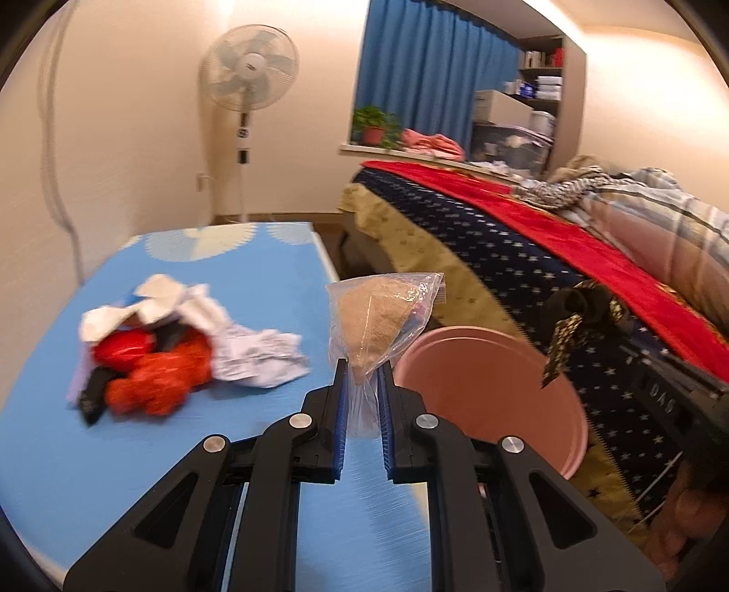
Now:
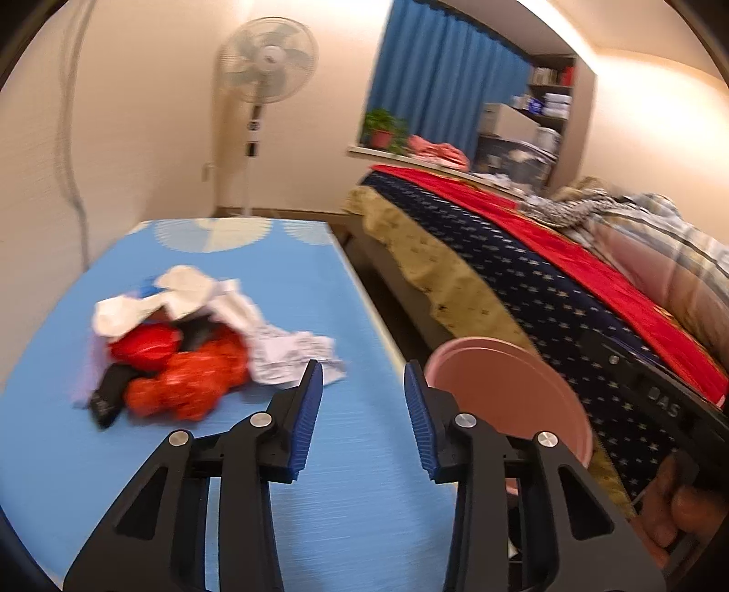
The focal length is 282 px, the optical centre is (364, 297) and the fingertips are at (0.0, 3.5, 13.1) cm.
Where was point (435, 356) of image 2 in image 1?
[409, 349]
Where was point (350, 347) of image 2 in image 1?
[319, 342]
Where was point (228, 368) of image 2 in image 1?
[193, 366]
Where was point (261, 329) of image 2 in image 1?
[228, 329]
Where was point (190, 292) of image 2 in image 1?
[164, 298]
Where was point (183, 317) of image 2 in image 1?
[155, 321]
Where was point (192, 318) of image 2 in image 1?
[166, 323]
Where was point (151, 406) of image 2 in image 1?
[125, 403]
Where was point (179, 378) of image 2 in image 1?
[144, 376]
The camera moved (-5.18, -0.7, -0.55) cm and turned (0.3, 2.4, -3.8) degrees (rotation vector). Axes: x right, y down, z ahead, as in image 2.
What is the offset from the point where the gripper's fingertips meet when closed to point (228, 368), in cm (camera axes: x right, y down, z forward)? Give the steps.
In image 1: (193, 366)
Lens distortion: too large to triangulate
Depth ≈ 21.7 cm
Right of the camera ≈ -11.8 cm
Down from the camera ≈ 6.1 cm
Offset = (right, down, depth) − fingertips = (-11.8, 6.1, 21.7) − (0.0, 3.5, 13.1) = (-11.8, 2.6, 8.6) cm
Would closing now pinch that exact spot? no
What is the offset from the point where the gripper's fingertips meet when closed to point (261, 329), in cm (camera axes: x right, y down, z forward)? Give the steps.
In image 1: (228, 329)
Lens distortion: too large to triangulate
Depth ≈ 26.8 cm
Right of the camera ≈ -10.4 cm
Down from the camera ≈ 3.2 cm
Offset = (right, down, depth) − fingertips = (-10.4, 3.2, 26.8) − (0.0, 3.5, 13.1) = (-10.4, -0.3, 13.7) cm
Would closing now pinch that exact spot? no
